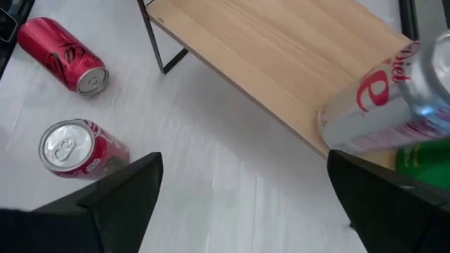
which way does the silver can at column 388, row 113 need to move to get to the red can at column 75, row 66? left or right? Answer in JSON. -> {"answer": "left"}
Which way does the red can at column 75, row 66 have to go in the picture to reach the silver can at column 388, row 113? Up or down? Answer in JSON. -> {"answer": "down"}
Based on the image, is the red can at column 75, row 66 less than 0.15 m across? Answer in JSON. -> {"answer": true}
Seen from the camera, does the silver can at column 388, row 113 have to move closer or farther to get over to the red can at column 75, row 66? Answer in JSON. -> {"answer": "farther"}
